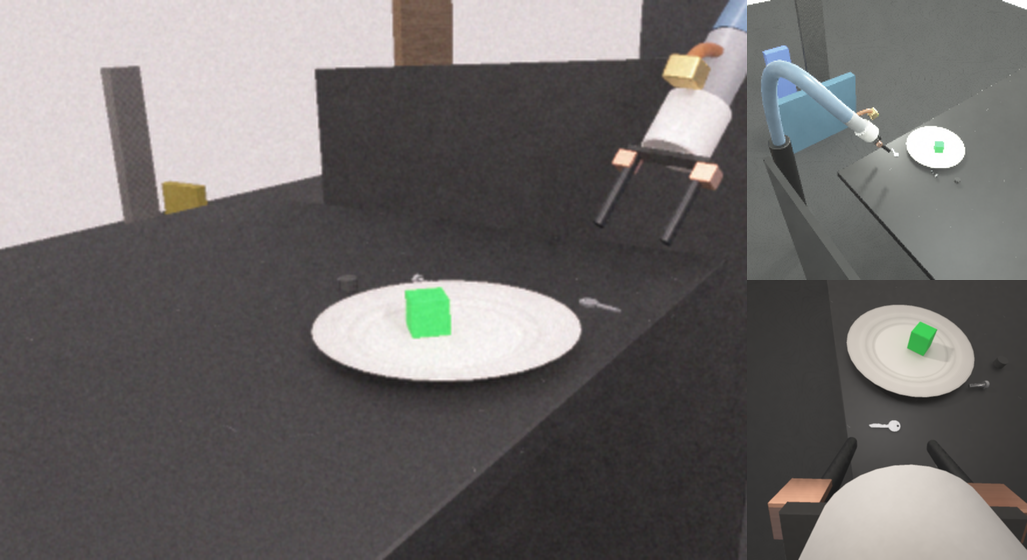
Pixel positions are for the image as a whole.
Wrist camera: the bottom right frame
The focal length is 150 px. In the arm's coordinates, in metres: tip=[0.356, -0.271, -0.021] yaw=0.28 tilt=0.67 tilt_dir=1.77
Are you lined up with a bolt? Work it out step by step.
Bolt: pixel (983, 385)
Spot straight below the gripper: (885, 457)
Gap right in the image: about 0.175 m
Gap up in the image: about 0.136 m
Image right, in the arm's axes = (cos(yaw), sin(yaw)) = (cos(0.28), sin(0.28)) = (0.961, 0.276)
Image up, in the arm's axes = (-sin(yaw), cos(yaw)) = (-0.276, 0.961)
Move = gap right * image right + gap up * image up = 0.175 * (0.961, 0.276) + 0.136 * (-0.276, 0.961) = (0.131, 0.179) m
New position = tip + move = (0.356, -0.271) + (0.131, 0.179) = (0.487, -0.092) m
Length of the move = sqrt(0.131^2 + 0.179^2) = 0.222 m
Lined up (within 0.02 m)? 0.222 >= 0.02, so no
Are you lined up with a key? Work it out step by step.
Key: pixel (890, 426)
Spot straight below the gripper: (885, 457)
Gap right in the image: about 0.005 m
Gap up in the image: about 0.047 m
Image right, in the arm's axes = (cos(yaw), sin(yaw)) = (cos(0.28), sin(0.28)) = (0.961, 0.276)
Image up, in the arm's axes = (-sin(yaw), cos(yaw)) = (-0.276, 0.961)
Move = gap right * image right + gap up * image up = 0.005 * (0.961, 0.276) + 0.047 * (-0.276, 0.961) = (-0.008, 0.047) m
New position = tip + move = (0.356, -0.271) + (-0.008, 0.047) = (0.348, -0.224) m
Length of the move = sqrt((-0.008)^2 + 0.047^2) = 0.048 m
Lined up (within 0.02 m)? 0.048 >= 0.02, so no
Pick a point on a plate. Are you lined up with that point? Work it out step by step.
Plate: pixel (902, 365)
Spot straight below the gripper: (885, 457)
Gap right in the image: about 0.028 m
Gap up in the image: about 0.173 m
Image right, in the arm's axes = (cos(yaw), sin(yaw)) = (cos(0.28), sin(0.28)) = (0.961, 0.276)
Image up, in the arm's axes = (-sin(yaw), cos(yaw)) = (-0.276, 0.961)
Move = gap right * image right + gap up * image up = 0.028 * (0.961, 0.276) + 0.173 * (-0.276, 0.961) = (-0.021, 0.174) m
New position = tip + move = (0.356, -0.271) + (-0.021, 0.174) = (0.335, -0.097) m
Length of the move = sqrt((-0.021)^2 + 0.174^2) = 0.175 m
Lined up (within 0.02 m)? 0.175 >= 0.02, so no
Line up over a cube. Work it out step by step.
Cube: pixel (921, 338)
Spot straight below the gripper: (885, 457)
Gap right in the image: about 0.057 m
Gap up in the image: about 0.207 m
Image right, in the arm's axes = (cos(yaw), sin(yaw)) = (cos(0.28), sin(0.28)) = (0.961, 0.276)
Image up, in the arm's axes = (-sin(yaw), cos(yaw)) = (-0.276, 0.961)
Move = gap right * image right + gap up * image up = 0.057 * (0.961, 0.276) + 0.207 * (-0.276, 0.961) = (-0.002, 0.215) m
New position = tip + move = (0.356, -0.271) + (-0.002, 0.215) = (0.354, -0.056) m
Length of the move = sqrt((-0.002)^2 + 0.215^2) = 0.215 m
Lined up before moving (within 0.02 m)? 0.215 >= 0.02, so no
